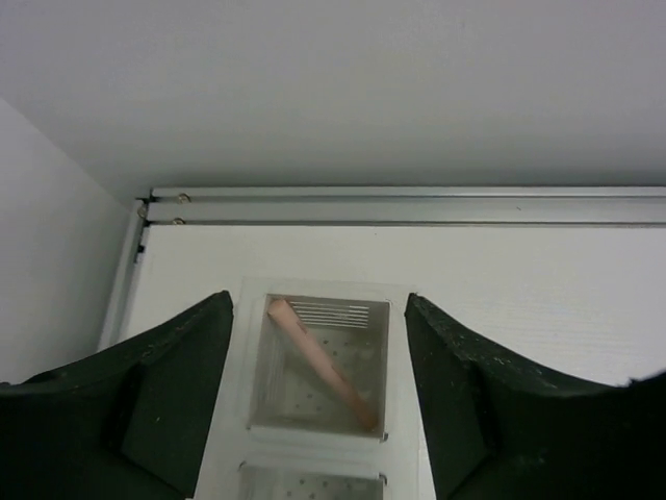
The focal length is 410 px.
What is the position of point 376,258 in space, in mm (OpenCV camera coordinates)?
(37, 8, 387)

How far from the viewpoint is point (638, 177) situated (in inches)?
16.07

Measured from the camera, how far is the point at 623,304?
0.354m

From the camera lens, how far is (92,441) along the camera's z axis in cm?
6.6

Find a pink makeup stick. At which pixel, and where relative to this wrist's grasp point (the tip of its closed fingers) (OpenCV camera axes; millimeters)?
(323, 365), offset (-2, 53, 105)

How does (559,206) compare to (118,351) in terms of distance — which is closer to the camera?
(118,351)

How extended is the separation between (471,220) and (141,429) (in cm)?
36.8

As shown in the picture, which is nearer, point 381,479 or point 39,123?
point 381,479

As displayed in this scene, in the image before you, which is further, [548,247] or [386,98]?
[548,247]

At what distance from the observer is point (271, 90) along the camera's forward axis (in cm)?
33.5

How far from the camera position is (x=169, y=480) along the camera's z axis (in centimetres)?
9.5

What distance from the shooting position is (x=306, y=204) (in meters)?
0.427

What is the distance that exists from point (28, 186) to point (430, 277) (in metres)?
0.391

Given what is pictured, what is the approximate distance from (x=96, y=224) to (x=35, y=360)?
0.163 meters

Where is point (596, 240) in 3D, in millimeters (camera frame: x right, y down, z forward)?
(243, -10, 378)

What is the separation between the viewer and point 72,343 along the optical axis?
437 millimetres

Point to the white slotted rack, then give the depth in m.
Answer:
[312, 289], 0.244 m

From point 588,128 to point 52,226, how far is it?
20.57 inches

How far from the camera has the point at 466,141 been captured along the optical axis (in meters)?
0.377
